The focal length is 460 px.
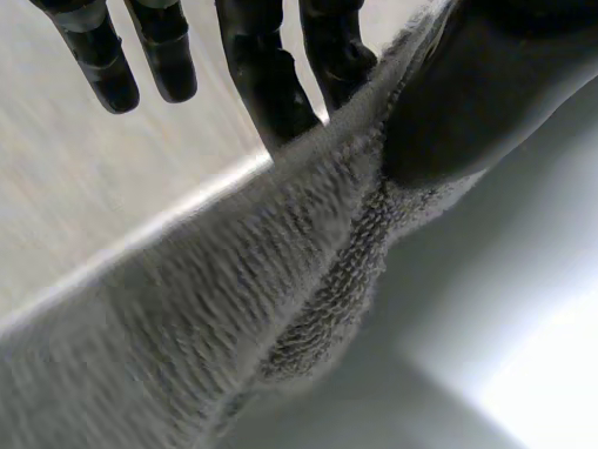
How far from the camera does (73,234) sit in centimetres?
67.0

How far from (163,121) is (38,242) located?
245 millimetres

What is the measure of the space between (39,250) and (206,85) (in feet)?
1.11

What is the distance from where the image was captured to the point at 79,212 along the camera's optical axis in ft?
2.19

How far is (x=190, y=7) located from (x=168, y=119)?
162 mm

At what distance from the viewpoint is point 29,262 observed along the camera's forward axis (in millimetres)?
655

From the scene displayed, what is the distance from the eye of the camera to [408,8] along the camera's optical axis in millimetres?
811

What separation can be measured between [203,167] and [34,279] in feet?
0.95

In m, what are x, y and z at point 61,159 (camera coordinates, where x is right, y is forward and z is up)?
(-0.326, 0.644, 0.090)

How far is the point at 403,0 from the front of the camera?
2.637ft

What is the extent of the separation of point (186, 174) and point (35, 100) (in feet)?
0.71

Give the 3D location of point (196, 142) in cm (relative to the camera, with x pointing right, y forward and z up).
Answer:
(-15.6, 71.3, 12.4)

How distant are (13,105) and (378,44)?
568mm

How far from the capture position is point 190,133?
707 millimetres

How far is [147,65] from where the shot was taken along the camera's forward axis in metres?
0.66

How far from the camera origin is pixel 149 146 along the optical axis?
0.69 m

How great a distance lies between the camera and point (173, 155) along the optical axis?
0.70 m

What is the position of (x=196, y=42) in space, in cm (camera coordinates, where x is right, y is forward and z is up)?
(-14.9, 68.3, 26.5)
